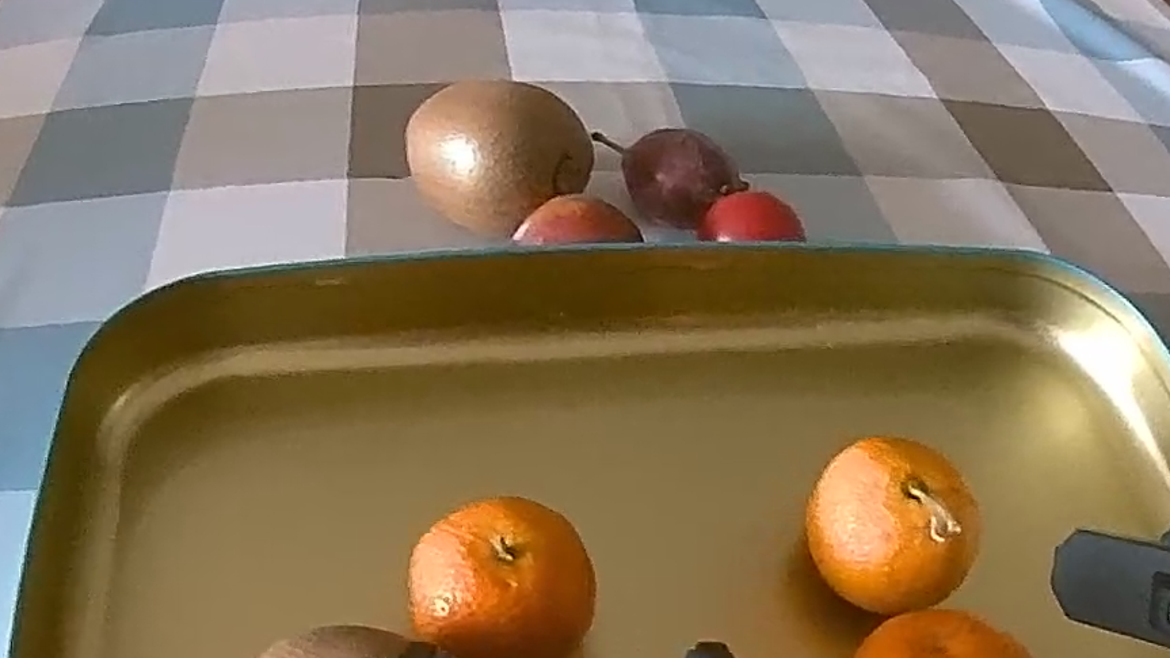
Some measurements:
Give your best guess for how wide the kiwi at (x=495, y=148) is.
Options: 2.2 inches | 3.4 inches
2.2 inches
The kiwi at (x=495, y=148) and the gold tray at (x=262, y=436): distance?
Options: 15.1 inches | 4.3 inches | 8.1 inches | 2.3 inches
4.3 inches
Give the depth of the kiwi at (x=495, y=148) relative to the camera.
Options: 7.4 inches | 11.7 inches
11.7 inches
